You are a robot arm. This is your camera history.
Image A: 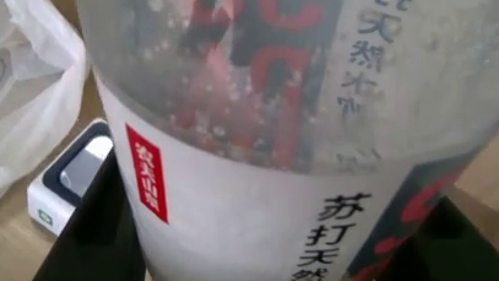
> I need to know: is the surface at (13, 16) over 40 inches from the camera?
no
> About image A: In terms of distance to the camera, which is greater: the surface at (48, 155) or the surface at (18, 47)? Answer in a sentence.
Looking at the surface at (48, 155) and the surface at (18, 47), the one further back is the surface at (18, 47).
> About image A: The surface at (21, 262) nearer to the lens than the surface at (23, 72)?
yes
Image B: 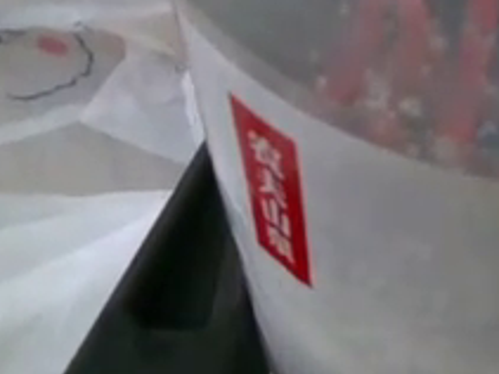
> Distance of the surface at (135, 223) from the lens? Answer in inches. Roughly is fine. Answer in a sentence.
The range from the camera to the surface at (135, 223) is 11 inches.
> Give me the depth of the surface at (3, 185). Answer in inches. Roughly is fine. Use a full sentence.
The camera's distance to the surface at (3, 185) comes out to 12 inches.
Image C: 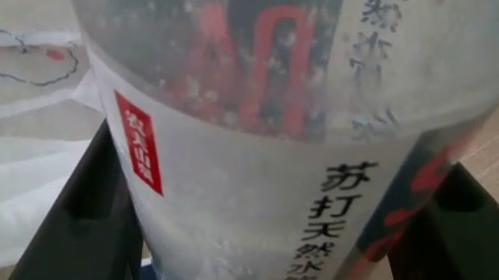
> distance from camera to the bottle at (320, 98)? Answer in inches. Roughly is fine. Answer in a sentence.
The z-distance from the camera to the bottle at (320, 98) is 2 inches.
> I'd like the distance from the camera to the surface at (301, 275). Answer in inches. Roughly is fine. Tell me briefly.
The surface at (301, 275) sits 3 inches from the camera.
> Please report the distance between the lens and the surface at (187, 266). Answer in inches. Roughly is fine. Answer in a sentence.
In camera coordinates, the surface at (187, 266) has a depth of 3 inches.
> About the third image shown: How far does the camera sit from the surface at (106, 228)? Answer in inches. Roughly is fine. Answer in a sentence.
The distance between the lens and the surface at (106, 228) is 3 inches.
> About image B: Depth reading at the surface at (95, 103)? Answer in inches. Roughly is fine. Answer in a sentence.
The camera is separated from the surface at (95, 103) by 14 inches.
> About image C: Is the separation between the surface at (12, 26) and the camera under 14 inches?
yes
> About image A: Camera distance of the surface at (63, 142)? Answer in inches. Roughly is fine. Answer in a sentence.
The surface at (63, 142) lies at roughly 18 inches from the camera.
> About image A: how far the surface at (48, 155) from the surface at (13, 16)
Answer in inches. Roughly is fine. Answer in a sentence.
The vector from the surface at (48, 155) to the surface at (13, 16) has a length of 8 inches.
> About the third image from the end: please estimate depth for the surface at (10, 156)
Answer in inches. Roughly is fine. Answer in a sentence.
From the lens, the surface at (10, 156) is about 17 inches away.
